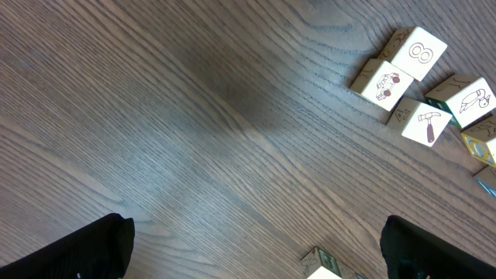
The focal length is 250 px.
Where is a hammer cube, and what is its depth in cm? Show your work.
Position in the image: (419, 120)
Edges: (411, 138), (426, 103)
Apparent size = sqrt((426 - 411)**2 + (138 - 103)**2) = 38 px
Actual size ~ 3.1 cm
Distance from the camera = focal length * actual size / apparent size = 250 * 3.1 / 38 = 20.4 cm
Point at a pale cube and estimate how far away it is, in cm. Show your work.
Position in the image: (414, 49)
Edges: (392, 37), (432, 64)
Apparent size = sqrt((432 - 392)**2 + (64 - 37)**2) = 48 px
Actual size ~ 3.8 cm
Distance from the camera = focal length * actual size / apparent size = 250 * 3.8 / 48 = 19.8 cm
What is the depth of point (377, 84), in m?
0.198
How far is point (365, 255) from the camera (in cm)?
29.4
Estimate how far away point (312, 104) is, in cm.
23.6
